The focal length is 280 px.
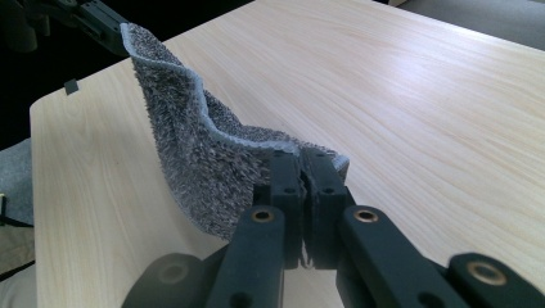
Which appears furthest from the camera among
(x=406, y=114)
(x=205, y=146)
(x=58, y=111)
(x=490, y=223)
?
(x=58, y=111)

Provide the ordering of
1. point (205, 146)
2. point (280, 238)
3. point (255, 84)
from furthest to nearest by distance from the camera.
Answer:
point (255, 84)
point (205, 146)
point (280, 238)

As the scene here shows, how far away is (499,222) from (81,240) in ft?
1.243

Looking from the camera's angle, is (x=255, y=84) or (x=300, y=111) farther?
(x=255, y=84)

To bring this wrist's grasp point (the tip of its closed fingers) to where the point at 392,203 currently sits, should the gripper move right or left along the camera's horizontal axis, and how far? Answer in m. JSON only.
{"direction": "right", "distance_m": 0.098}

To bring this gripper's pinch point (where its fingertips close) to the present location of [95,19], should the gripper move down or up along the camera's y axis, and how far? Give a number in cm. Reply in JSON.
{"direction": "up", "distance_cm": 11.1}

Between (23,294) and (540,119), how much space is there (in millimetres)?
577

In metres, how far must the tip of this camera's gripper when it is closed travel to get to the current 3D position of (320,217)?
0.037

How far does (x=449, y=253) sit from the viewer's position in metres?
0.212

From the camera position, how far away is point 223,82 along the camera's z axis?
41.4 cm

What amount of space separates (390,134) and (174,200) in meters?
0.238

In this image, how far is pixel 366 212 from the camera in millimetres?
71

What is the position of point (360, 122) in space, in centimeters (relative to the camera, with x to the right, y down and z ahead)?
(10.0, -3.5, 31.5)

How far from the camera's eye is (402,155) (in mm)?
277

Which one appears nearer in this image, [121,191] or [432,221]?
[432,221]

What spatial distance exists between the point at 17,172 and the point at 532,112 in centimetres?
198.9

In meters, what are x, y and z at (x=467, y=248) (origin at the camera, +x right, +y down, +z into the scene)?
(0.150, 0.073, 0.213)

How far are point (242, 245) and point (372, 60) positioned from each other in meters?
0.387

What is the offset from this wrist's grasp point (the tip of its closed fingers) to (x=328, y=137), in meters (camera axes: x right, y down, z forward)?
(0.054, -0.024, 0.198)

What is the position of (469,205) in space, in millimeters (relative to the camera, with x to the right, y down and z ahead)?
(166, 44, 233)

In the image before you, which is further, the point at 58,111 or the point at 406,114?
the point at 58,111

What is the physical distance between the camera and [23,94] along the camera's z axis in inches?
45.17

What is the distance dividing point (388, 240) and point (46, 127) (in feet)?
1.703

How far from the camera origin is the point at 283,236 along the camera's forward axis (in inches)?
2.48

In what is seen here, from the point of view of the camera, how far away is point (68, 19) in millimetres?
219

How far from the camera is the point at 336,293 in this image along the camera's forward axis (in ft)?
0.684

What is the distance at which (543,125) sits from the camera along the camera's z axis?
10.69 inches
